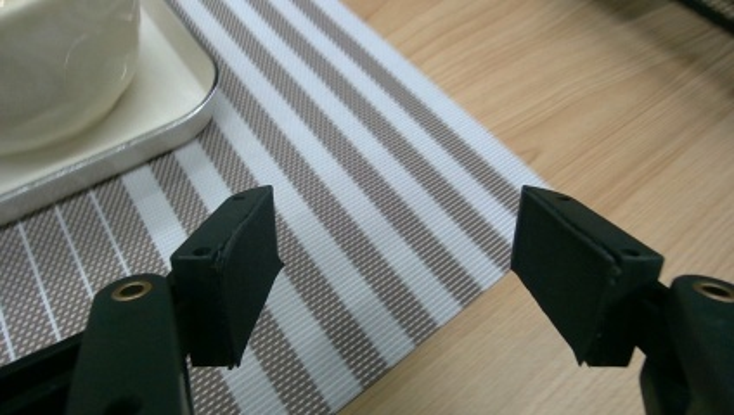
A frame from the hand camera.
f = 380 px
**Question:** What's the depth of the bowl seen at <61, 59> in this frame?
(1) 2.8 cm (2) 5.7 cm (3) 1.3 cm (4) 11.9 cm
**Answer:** (4)

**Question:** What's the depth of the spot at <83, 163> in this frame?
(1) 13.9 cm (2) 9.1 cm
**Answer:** (1)

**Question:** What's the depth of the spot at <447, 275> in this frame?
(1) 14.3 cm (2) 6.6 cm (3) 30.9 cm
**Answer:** (1)

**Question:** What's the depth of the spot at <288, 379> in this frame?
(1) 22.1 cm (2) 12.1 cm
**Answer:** (2)

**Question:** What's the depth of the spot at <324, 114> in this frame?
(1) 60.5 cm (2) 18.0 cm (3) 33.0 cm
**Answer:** (2)

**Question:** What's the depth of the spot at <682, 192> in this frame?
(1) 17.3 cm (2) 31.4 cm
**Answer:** (1)

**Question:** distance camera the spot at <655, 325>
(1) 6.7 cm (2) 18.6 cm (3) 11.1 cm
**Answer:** (1)

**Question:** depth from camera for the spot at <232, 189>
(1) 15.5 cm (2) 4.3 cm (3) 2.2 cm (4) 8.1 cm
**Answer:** (1)

